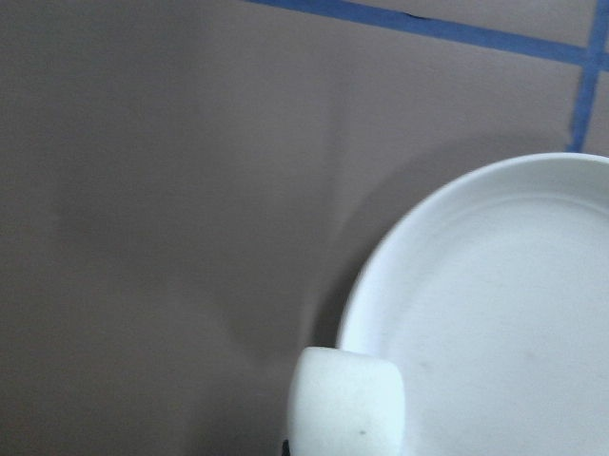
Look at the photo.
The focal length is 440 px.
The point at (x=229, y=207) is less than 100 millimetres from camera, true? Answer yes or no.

no

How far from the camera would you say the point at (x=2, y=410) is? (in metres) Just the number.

0.229

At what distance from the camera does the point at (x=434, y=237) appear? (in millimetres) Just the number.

219

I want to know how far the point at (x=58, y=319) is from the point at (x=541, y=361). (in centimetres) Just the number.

25.0

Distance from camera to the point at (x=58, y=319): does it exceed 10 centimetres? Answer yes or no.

yes

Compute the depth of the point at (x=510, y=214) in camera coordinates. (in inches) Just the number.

8.8

